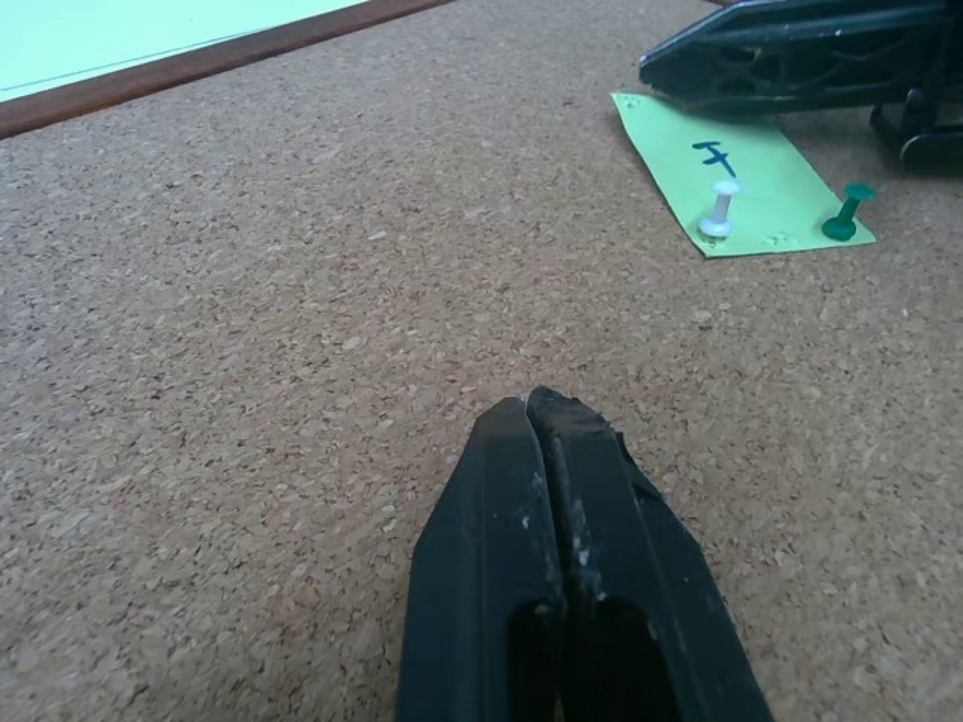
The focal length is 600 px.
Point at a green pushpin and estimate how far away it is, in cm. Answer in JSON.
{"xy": [846, 212], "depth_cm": 14.7}
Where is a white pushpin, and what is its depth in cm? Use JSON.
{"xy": [719, 209], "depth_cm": 14.4}
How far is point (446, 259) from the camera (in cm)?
14.0
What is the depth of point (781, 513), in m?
0.099
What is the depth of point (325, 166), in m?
0.166
